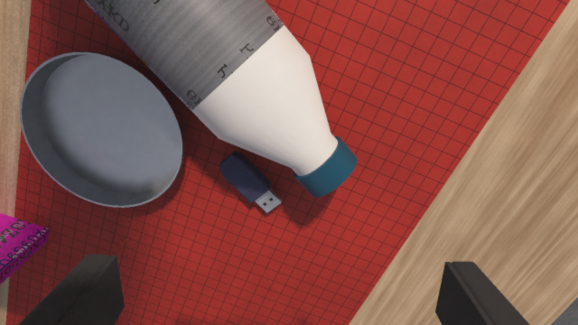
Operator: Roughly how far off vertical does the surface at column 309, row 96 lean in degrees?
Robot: About 30 degrees.
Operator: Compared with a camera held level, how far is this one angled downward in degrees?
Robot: About 64 degrees.
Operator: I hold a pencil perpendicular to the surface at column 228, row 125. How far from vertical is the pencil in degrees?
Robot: About 25 degrees.
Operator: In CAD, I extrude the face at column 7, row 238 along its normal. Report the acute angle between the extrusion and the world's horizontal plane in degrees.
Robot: About 0 degrees.
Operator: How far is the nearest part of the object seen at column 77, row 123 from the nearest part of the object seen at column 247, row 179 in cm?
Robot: About 2 centimeters.
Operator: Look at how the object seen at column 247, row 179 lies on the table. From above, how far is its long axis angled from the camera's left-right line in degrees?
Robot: About 49 degrees.
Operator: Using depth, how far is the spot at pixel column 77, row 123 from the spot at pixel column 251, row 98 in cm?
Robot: About 13 centimeters.
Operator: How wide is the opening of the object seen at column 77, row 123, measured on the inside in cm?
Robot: About 9 centimeters.
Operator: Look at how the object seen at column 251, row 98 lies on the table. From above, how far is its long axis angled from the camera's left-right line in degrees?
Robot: About 49 degrees.
